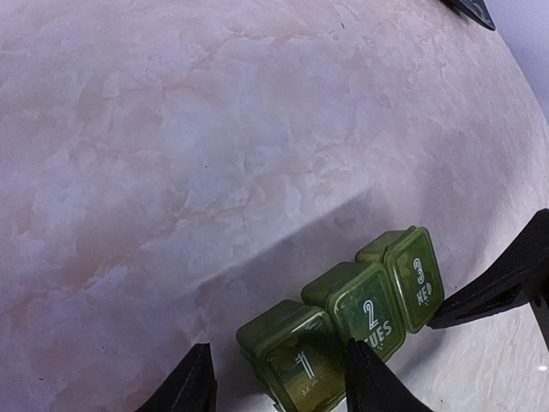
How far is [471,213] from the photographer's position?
180 millimetres

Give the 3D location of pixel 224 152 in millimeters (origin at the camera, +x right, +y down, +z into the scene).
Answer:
(-21, -22, 120)

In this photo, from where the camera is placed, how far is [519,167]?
23.8cm

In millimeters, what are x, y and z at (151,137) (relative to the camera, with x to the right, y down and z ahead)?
(-48, -27, 109)

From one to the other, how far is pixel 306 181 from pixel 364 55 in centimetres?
10.1

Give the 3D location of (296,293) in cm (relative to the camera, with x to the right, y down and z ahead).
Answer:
(0.8, 3.5, 11.9)

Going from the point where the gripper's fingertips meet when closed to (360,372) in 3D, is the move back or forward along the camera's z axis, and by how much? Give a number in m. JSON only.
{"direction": "back", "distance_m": 0.019}

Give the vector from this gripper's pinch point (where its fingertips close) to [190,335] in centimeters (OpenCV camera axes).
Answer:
(-3.2, -0.4, 0.6)

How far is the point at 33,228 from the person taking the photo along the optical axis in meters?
0.085

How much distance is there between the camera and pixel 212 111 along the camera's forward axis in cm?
12.2

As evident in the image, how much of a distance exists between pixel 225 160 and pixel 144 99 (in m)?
0.043

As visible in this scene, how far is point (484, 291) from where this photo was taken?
100 mm

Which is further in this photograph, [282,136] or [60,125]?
[282,136]

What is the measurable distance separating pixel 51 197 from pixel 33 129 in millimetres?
31

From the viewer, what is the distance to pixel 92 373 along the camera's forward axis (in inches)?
3.24

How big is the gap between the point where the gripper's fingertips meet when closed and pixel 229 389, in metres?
0.027

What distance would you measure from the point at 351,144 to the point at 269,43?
68mm

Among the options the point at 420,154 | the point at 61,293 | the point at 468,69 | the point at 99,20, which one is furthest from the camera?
the point at 468,69

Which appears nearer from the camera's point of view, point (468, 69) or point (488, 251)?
point (488, 251)

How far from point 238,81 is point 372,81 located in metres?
0.085

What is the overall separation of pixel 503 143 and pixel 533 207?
0.079m

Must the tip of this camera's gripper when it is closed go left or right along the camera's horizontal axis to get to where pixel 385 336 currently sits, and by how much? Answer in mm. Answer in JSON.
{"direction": "right", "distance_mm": 40}

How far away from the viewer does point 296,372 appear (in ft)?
0.280

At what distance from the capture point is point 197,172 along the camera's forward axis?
0.114 meters

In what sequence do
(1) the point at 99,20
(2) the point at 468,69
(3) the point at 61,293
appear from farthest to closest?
(2) the point at 468,69 > (1) the point at 99,20 > (3) the point at 61,293

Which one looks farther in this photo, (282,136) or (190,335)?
(282,136)

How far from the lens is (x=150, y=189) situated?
0.346ft
